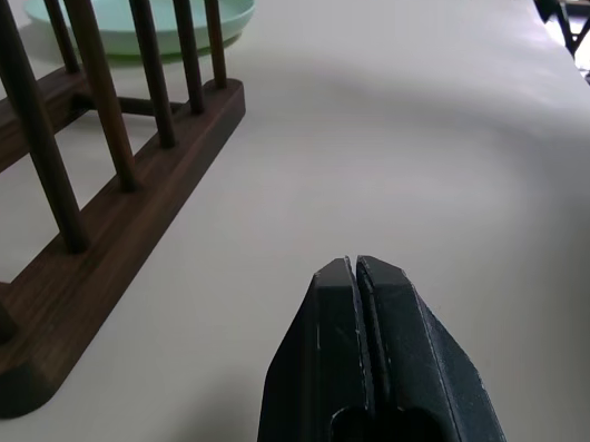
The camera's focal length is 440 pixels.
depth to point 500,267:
173 millimeters.
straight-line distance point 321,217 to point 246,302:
58 millimeters.
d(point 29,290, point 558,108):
330 millimeters.
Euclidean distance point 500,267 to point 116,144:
158 millimeters.
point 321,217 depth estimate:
199 millimeters.
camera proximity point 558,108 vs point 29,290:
Point 29,290.
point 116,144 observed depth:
171 millimeters.
